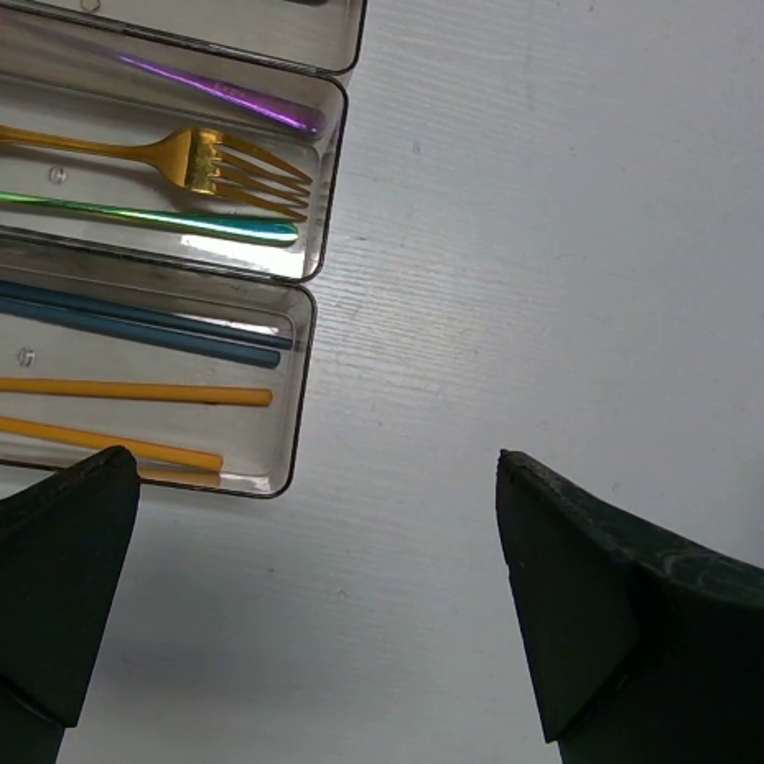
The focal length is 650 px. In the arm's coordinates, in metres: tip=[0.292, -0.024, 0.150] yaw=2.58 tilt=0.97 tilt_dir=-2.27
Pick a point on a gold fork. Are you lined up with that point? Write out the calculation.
Gold fork: at (219, 163)
Spot straight below the gripper: (264, 450)
Offset right in the image ≈ -0.022 m
Offset up in the image ≈ 0.121 m
Image right, in the arm's axes = (cos(yaw), sin(yaw)) = (cos(2.58), sin(2.58)) = (-0.846, 0.533)
Image up, in the arm's axes = (-sin(yaw), cos(yaw)) = (-0.533, -0.846)
Move = offset right · image right + offset up · image up = -0.022 · (-0.846, 0.533) + 0.121 · (-0.533, -0.846) = (-0.046, -0.114) m
Target = tip + move = (0.292, -0.024) + (-0.046, -0.114) = (0.246, -0.138) m
Distance to move = √((-0.046)² + (-0.114)²) = 0.123 m
Lined up (within 0.02 m)? 0.123 ≥ 0.02, so no
